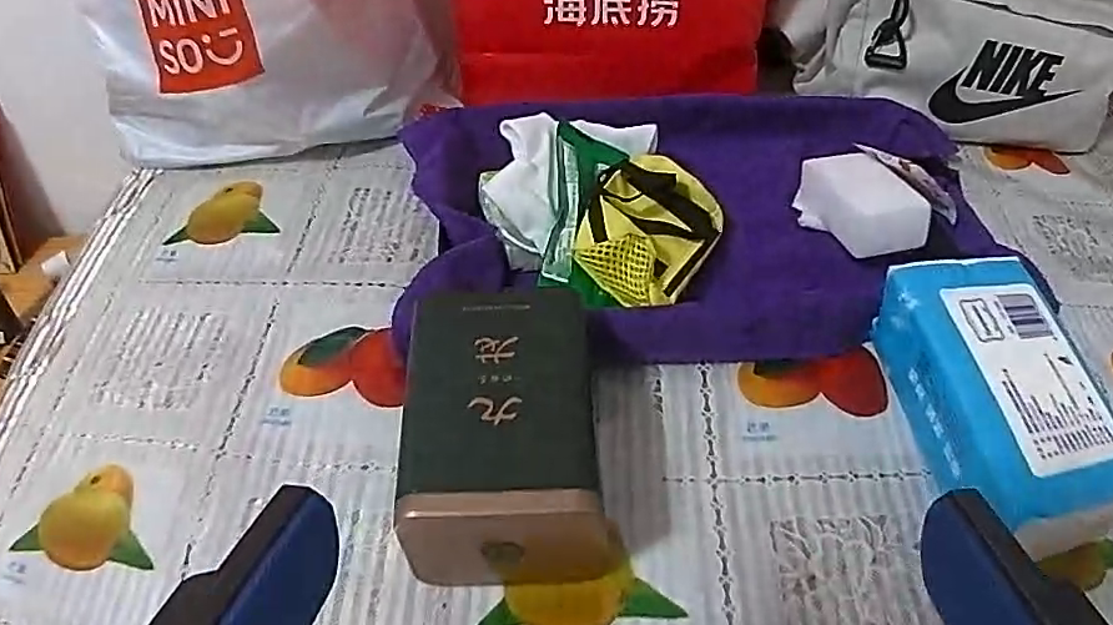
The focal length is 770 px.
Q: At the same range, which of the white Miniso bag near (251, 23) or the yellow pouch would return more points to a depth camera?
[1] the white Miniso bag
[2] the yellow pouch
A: [1] the white Miniso bag
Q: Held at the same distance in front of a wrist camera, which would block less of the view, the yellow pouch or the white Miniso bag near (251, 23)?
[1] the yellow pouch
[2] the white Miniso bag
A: [1] the yellow pouch
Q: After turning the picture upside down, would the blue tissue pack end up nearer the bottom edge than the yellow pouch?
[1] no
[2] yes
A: [1] no
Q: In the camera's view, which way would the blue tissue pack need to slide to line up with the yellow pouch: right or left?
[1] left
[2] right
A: [1] left
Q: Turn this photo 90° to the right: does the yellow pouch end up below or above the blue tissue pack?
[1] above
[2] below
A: [1] above
